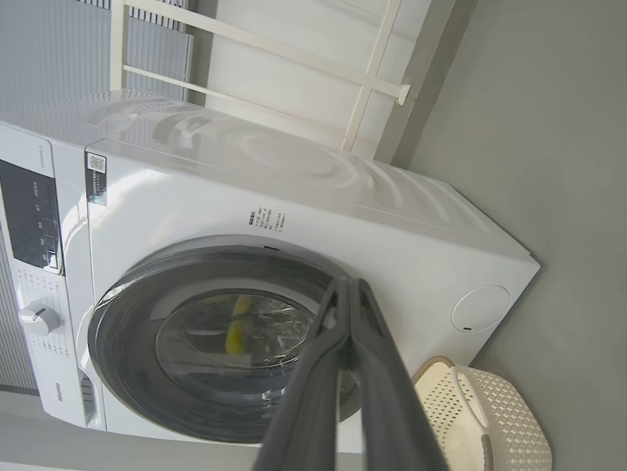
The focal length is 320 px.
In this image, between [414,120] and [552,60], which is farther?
[414,120]

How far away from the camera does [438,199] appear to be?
24.54 inches

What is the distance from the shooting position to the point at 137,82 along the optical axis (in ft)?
3.61

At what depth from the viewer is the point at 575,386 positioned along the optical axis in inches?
16.62

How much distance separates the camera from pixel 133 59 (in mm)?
1071

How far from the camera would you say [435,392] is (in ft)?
1.95

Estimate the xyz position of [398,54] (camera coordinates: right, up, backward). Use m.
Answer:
(0.314, 0.667, -1.148)

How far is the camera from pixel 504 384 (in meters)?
0.48

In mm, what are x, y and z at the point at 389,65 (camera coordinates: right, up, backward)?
(284, 635, -1165)

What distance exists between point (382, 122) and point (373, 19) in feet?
1.12

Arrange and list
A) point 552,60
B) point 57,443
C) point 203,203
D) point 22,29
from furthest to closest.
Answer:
point 57,443 → point 22,29 → point 552,60 → point 203,203

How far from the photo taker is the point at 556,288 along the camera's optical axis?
481 mm

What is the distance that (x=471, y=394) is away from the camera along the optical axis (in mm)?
439

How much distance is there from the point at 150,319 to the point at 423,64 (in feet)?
3.53

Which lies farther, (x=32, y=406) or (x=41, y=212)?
(x=32, y=406)

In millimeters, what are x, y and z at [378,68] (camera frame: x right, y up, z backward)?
(224, 574, -1079)

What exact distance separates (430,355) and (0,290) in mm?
1887

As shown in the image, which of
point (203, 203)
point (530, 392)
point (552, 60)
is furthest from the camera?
point (552, 60)

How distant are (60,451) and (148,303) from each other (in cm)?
170.3

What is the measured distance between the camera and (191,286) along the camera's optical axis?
18.15 inches

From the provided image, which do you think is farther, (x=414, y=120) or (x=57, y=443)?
(x=57, y=443)

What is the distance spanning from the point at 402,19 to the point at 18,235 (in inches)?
48.51

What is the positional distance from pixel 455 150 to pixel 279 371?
727mm
